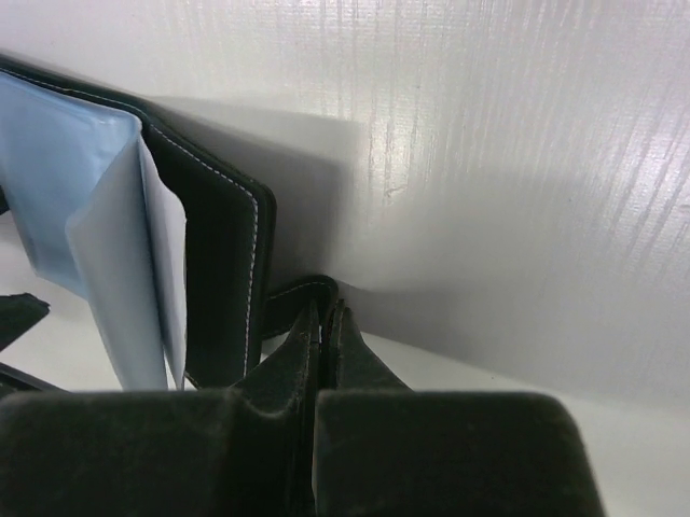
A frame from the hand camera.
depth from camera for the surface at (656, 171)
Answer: ~0.092 meters
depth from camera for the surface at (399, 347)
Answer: ~0.147 meters
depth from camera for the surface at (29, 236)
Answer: ~0.184 meters
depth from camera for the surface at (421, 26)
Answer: ~0.095 meters
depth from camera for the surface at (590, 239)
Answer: ~0.104 meters
